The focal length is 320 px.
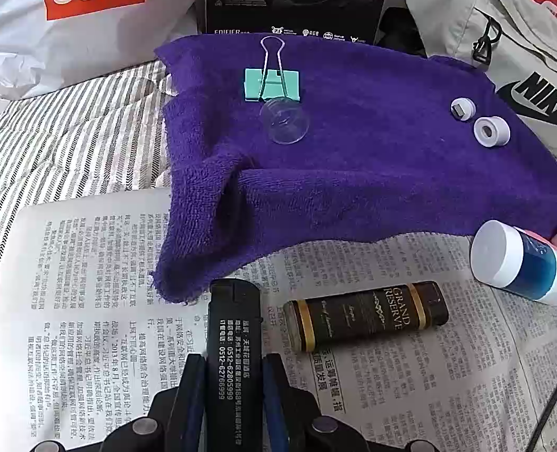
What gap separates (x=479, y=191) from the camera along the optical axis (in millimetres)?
156

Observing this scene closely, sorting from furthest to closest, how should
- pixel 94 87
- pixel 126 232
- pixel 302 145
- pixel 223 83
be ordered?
pixel 94 87, pixel 223 83, pixel 302 145, pixel 126 232

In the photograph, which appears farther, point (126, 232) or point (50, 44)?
point (50, 44)

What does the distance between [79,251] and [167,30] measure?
260 millimetres

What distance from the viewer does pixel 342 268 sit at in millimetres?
154

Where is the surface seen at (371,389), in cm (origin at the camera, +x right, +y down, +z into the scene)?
(4.1, 6.5, 11.8)

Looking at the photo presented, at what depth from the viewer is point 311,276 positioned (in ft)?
0.49

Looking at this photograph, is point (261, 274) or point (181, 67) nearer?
point (261, 274)

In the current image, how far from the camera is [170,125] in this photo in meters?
0.16

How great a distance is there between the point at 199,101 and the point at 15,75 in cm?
23.1

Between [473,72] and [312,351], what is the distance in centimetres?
38.2

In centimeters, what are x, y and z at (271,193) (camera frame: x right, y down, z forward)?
(-0.3, -1.3, 13.4)

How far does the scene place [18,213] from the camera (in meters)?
0.15

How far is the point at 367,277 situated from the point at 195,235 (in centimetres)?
8.7

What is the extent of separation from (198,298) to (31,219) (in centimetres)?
11.0

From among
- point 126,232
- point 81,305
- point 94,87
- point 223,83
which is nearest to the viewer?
point 81,305

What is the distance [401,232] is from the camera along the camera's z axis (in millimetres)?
164

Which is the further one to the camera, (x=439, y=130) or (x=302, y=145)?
(x=439, y=130)

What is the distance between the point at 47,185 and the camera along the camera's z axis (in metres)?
0.17

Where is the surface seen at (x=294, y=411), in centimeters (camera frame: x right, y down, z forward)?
(0.6, 5.1, 8.0)

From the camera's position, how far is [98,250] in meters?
0.14

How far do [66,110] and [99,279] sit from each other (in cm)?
19.3

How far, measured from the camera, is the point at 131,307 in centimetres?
12.4
